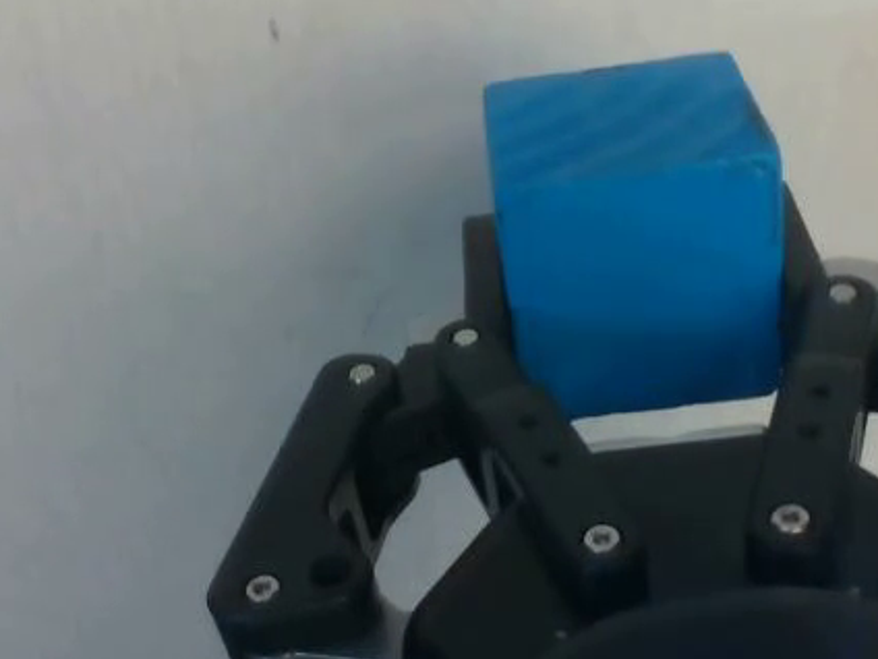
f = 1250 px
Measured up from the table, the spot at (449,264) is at 0 centimetres.
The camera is 34 centimetres above the table.
